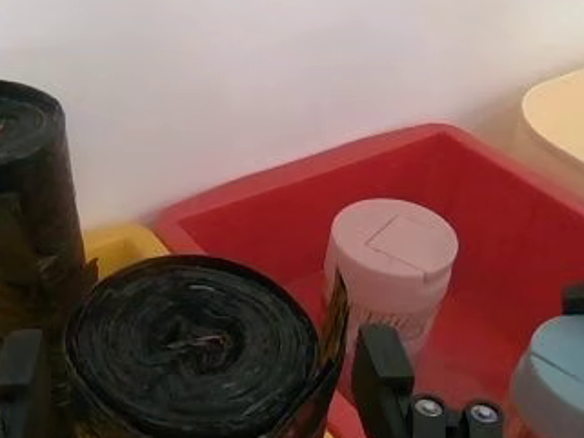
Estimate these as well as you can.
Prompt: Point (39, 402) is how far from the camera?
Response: About 14.6 cm.

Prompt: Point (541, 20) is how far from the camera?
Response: About 43.8 cm.

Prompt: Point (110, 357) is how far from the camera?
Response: About 13.3 cm.

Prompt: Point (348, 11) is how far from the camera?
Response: About 33.5 cm.

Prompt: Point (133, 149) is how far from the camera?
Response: About 29.4 cm.

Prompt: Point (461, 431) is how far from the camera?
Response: About 15.2 cm.

